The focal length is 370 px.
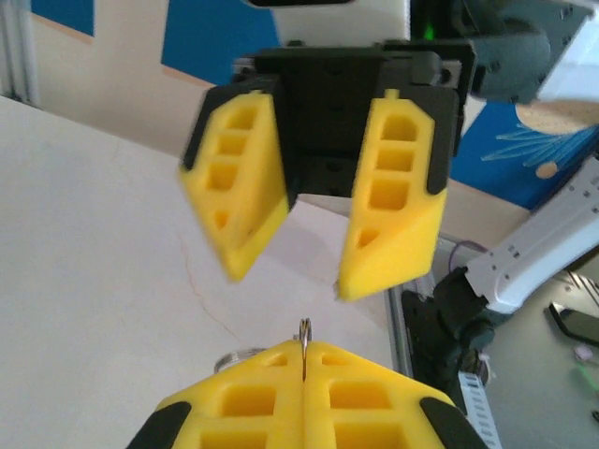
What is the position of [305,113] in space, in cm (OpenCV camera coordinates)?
(0.2, -4.6, 15.4)

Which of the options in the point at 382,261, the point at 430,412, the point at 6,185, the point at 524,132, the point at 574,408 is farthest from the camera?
the point at 524,132

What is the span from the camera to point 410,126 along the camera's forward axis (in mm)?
114

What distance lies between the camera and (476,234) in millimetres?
804

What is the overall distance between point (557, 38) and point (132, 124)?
682 millimetres

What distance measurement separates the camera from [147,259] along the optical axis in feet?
1.593

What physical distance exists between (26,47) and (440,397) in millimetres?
799

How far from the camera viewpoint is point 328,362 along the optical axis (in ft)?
0.264

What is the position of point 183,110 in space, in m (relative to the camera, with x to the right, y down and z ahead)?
(-0.212, -0.206, 0.668)

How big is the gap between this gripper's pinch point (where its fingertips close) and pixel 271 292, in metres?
0.433

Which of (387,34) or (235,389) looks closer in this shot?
(235,389)

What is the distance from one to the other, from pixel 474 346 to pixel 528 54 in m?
0.389

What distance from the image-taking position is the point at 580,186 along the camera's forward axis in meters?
0.380

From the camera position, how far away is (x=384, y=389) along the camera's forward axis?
69 mm

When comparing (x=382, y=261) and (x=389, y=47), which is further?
(x=389, y=47)

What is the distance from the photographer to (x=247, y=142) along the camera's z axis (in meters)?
0.123

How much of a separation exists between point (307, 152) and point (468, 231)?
28.89 inches

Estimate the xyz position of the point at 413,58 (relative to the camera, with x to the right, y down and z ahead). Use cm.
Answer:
(3.9, -5.7, 12.7)

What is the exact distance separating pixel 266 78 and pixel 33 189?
19.77 inches

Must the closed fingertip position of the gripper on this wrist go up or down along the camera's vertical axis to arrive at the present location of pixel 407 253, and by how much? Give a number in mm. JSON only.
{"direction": "up", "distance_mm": 27}

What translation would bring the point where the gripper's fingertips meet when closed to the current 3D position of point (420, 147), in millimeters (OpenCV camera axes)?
(34, -57, 14)

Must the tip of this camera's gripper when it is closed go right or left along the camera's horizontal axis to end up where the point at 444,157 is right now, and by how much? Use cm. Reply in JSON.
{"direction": "right", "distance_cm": 4.0}

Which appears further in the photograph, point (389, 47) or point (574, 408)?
point (574, 408)

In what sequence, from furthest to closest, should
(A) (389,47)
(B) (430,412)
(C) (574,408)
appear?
(C) (574,408) > (A) (389,47) > (B) (430,412)

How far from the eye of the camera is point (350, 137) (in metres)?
0.156

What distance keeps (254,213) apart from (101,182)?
0.520 m

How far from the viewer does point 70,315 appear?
0.399 metres
